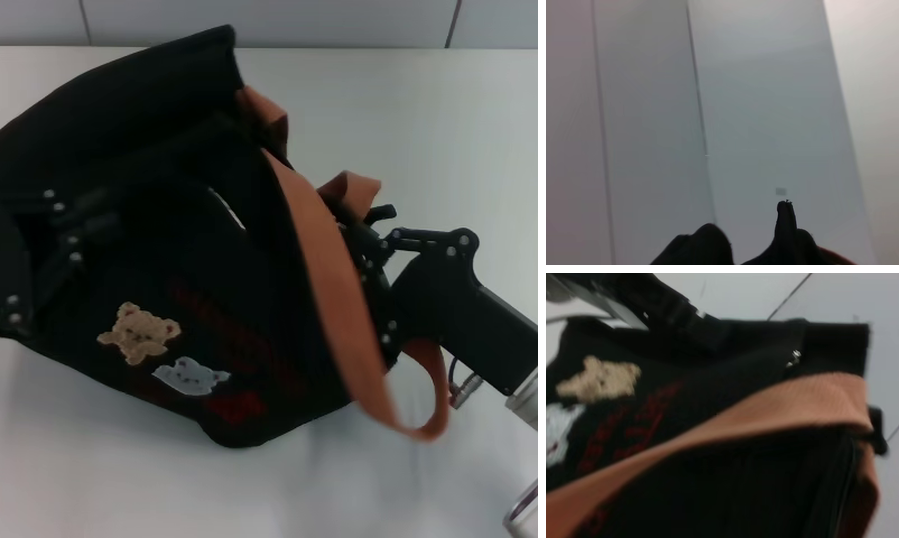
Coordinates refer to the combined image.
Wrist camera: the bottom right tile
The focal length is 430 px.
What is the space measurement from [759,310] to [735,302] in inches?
1.93

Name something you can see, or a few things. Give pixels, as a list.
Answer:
- bag (703, 518)

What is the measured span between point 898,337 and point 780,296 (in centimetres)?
22.7

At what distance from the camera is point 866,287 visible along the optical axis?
2.573 feet

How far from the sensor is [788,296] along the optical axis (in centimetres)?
79.5

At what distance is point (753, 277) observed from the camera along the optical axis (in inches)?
31.45

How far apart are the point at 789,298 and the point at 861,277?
13.7 centimetres

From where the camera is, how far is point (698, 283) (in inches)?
30.05

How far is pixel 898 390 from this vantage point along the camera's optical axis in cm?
63.9

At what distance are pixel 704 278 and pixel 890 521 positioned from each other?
0.498m

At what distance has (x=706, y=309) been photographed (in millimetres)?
785

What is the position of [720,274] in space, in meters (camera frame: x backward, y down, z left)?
(-0.778, -0.237, 0.004)

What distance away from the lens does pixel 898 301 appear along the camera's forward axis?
0.740 m

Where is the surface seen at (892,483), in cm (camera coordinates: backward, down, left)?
(-55.9, 10.2, -22.0)

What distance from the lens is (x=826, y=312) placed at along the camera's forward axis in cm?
78.8
